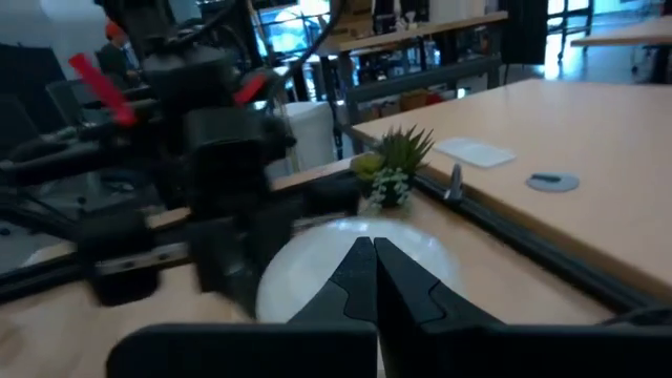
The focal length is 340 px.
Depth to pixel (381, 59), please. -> 289.6 centimeters
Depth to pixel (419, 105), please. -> 251.9 centimeters
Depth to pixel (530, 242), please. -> 39.8 centimeters
